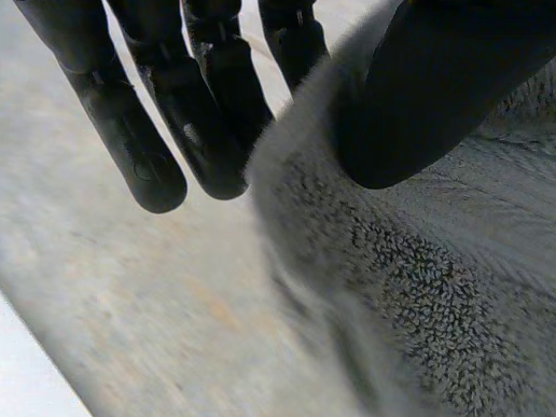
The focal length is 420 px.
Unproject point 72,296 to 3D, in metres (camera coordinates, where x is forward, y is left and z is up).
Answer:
(0.630, 0.310, -0.133)

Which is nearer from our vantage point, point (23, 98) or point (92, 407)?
point (92, 407)

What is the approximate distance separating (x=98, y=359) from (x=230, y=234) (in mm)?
257

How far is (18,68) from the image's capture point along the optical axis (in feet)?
2.620

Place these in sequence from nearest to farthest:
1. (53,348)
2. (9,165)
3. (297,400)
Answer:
(297,400) → (53,348) → (9,165)

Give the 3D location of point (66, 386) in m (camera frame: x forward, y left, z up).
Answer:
(0.597, 0.303, -0.255)

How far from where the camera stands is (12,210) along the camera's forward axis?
0.704 m

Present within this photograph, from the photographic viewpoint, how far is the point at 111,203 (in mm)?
661

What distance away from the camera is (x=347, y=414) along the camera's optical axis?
502 millimetres

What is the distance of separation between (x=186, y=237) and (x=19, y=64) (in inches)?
20.66

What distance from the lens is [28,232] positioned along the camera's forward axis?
2.244ft

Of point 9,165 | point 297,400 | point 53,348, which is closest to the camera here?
point 297,400

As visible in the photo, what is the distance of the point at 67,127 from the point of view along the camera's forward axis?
2.389 feet

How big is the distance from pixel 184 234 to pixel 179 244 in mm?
16

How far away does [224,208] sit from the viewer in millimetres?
612

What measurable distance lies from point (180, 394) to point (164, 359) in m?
0.051

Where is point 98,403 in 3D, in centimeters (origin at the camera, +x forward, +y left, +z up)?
(57.7, 24.8, -26.9)

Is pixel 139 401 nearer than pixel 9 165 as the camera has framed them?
Yes

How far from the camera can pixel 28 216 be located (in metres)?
0.693

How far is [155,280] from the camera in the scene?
60.6cm

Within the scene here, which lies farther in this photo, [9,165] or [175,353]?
[9,165]

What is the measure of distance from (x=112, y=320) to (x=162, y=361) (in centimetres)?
9.9

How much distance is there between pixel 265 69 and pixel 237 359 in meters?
0.435
